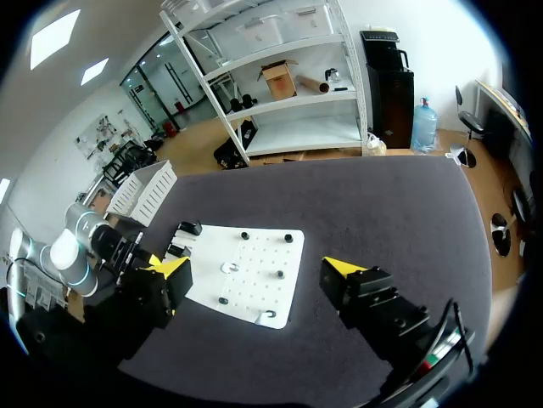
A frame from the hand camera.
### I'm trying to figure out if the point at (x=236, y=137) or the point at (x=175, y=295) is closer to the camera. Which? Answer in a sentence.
Of the two, the point at (x=236, y=137) and the point at (x=175, y=295), the one nearest the camera is the point at (x=175, y=295).

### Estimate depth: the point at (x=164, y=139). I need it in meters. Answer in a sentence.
From the lens, the point at (x=164, y=139) is about 4.29m away.

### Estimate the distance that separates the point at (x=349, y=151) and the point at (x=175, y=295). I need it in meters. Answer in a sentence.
A string stretched from the point at (x=349, y=151) to the point at (x=175, y=295) would measure 1.62m.

